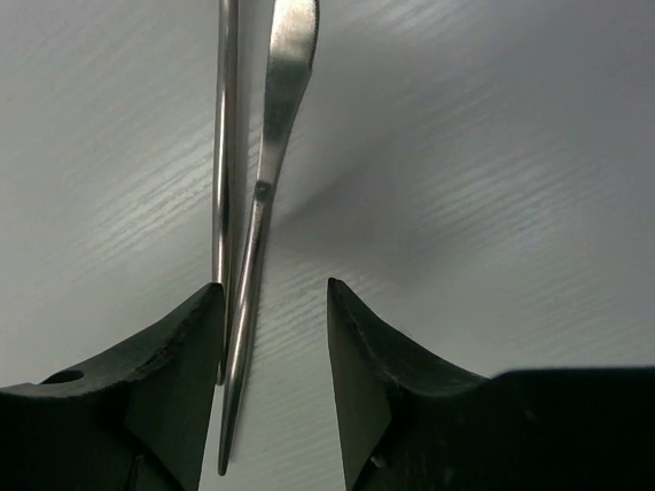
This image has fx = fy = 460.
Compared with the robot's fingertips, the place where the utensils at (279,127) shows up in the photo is higher.
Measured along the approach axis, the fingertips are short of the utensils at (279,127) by 1.9 inches.
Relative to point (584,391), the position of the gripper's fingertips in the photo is higher.
